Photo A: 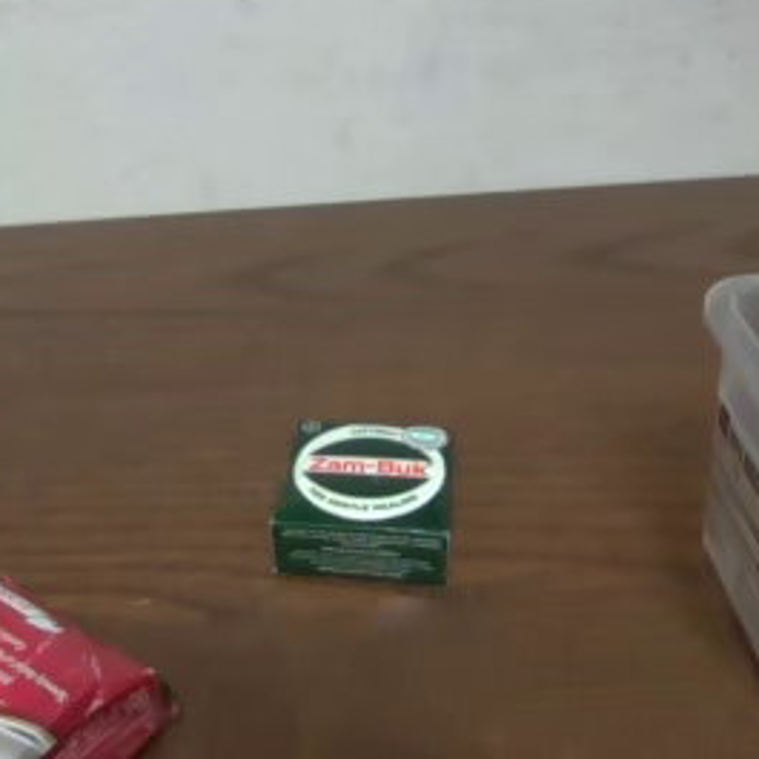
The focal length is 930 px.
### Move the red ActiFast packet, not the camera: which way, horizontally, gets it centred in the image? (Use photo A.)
right

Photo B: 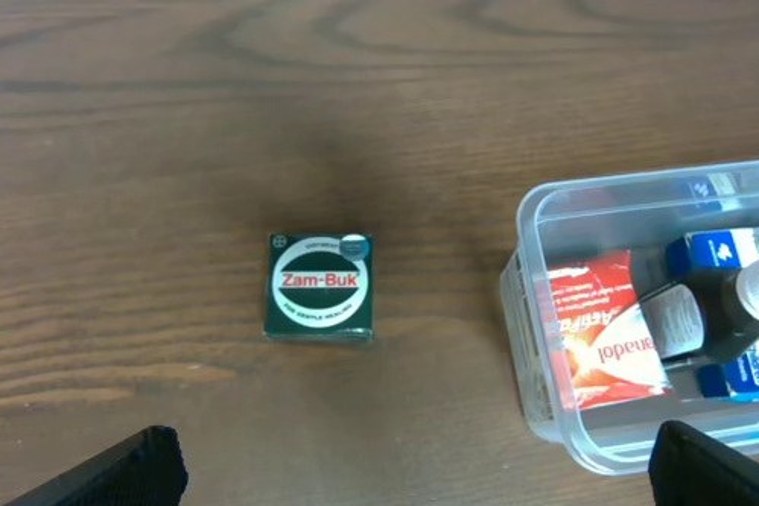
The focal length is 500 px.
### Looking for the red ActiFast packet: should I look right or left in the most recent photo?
right

